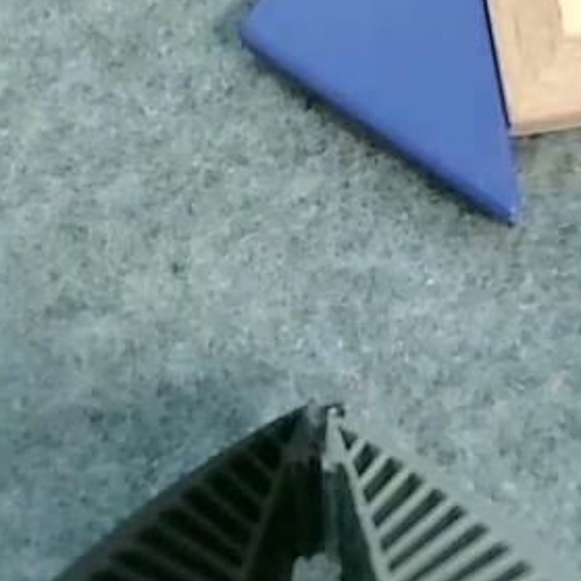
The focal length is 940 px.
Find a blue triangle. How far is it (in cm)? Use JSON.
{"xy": [371, 17], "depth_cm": 12.8}
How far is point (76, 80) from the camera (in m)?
0.140
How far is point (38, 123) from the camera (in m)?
0.140
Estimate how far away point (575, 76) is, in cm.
12.5
